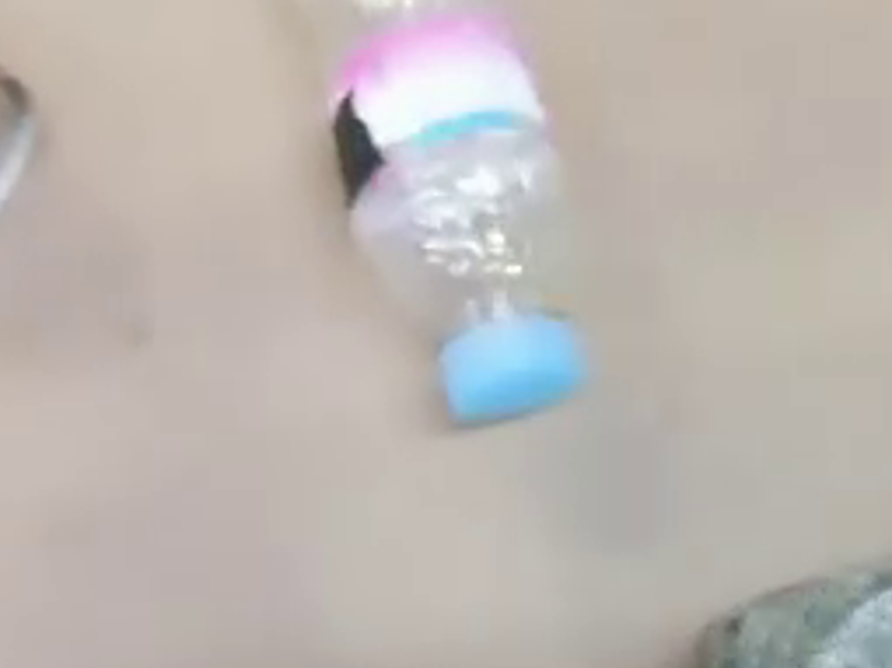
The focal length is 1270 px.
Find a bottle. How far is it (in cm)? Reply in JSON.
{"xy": [449, 166], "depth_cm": 28.6}
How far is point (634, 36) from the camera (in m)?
0.35
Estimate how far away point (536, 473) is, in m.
0.33
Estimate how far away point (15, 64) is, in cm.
32.3
